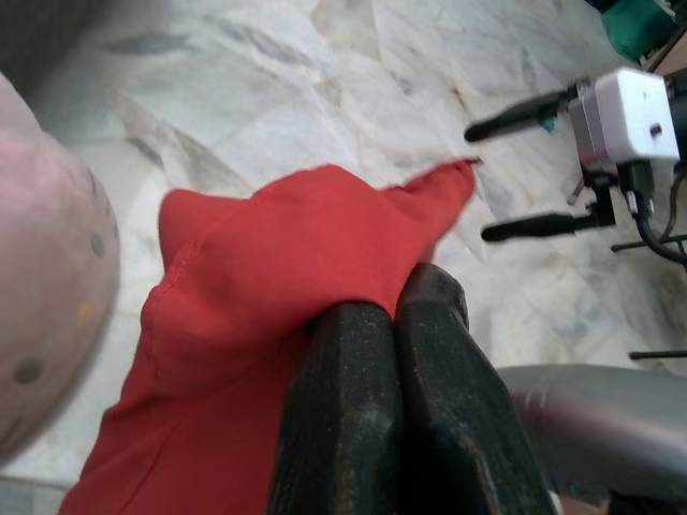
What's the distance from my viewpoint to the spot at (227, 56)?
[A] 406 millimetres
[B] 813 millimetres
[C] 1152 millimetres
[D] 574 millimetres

[C]

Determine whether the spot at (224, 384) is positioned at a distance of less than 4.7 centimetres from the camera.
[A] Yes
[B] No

[B]

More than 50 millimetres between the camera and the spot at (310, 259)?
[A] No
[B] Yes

[B]

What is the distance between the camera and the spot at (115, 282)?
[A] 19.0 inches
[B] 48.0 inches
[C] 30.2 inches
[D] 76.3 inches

[C]

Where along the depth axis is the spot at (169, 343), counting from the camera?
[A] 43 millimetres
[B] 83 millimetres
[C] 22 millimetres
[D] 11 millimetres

[B]

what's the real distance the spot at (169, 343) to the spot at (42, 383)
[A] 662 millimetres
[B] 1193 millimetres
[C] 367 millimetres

[A]

